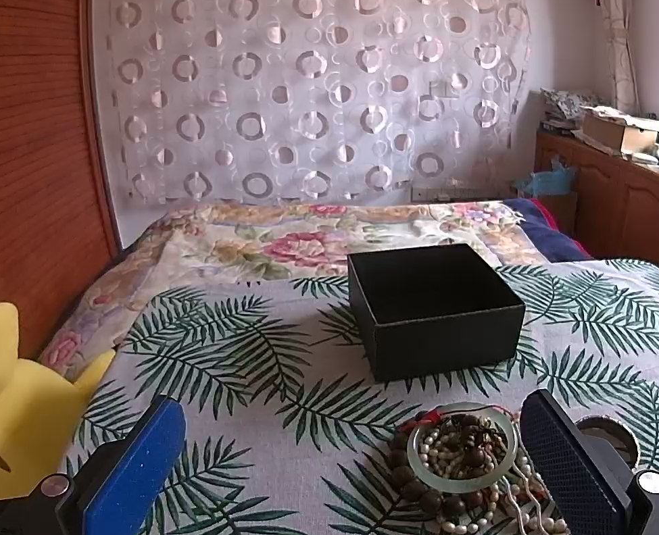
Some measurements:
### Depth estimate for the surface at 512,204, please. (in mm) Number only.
1525

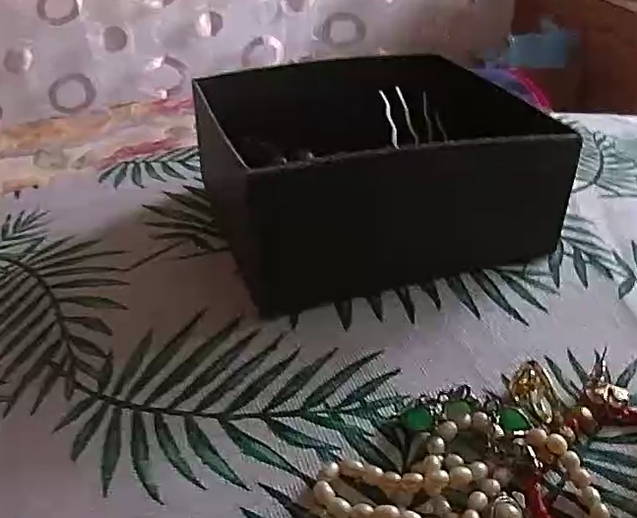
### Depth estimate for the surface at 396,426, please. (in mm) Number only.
168

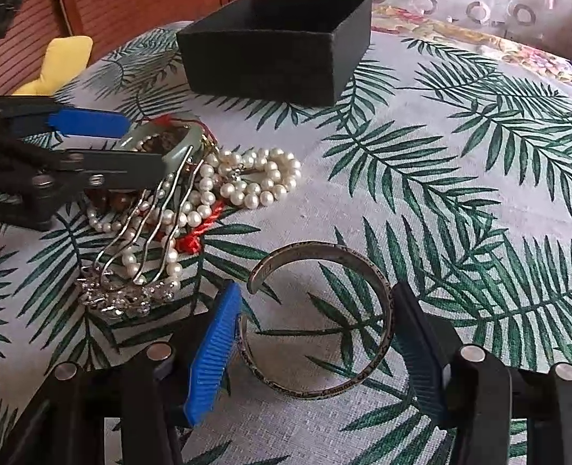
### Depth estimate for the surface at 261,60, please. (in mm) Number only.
208

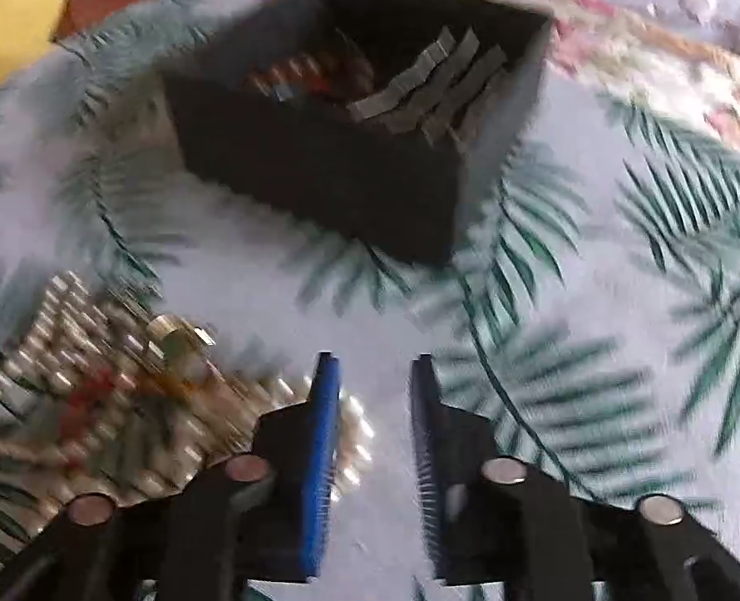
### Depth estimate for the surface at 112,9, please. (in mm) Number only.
778

